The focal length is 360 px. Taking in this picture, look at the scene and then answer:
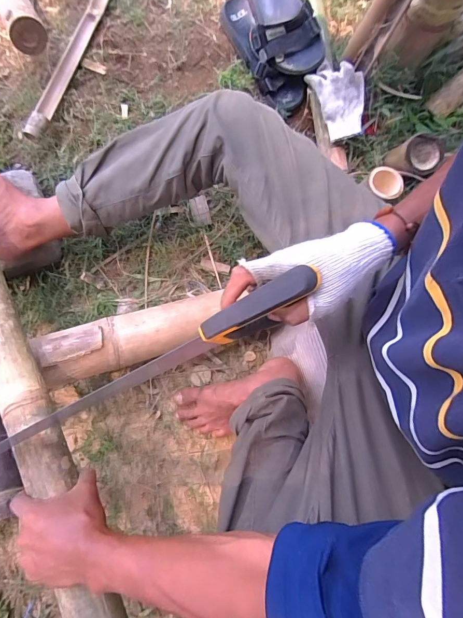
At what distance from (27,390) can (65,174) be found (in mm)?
513

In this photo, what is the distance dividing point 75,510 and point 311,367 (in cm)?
43.6

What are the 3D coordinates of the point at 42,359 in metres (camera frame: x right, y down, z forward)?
(-0.297, 0.079, 0.542)

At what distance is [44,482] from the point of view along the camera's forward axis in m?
0.439

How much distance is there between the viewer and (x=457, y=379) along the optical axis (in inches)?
10.72

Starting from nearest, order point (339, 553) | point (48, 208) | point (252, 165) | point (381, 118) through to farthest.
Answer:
point (339, 553)
point (252, 165)
point (48, 208)
point (381, 118)

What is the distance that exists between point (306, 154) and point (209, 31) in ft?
1.724

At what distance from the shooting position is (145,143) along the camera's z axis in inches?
23.04

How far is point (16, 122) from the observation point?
0.758m

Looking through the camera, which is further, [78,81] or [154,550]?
[78,81]

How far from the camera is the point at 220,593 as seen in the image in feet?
0.990

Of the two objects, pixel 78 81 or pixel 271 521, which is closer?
pixel 271 521

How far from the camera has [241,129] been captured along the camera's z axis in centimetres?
53.3

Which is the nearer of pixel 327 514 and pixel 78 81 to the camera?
pixel 327 514

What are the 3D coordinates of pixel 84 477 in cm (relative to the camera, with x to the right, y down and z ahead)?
(-19.7, 22.5, 46.2)

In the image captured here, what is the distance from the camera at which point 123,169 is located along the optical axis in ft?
1.909

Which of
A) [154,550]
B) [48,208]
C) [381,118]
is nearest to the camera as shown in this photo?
[154,550]

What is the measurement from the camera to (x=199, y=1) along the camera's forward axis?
0.850 meters

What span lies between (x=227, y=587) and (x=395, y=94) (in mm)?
954

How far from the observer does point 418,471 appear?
1.336ft

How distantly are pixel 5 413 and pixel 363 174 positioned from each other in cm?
82.0

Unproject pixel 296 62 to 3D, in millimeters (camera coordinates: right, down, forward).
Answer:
(136, -528, 789)

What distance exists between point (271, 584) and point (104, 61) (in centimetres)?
98.0
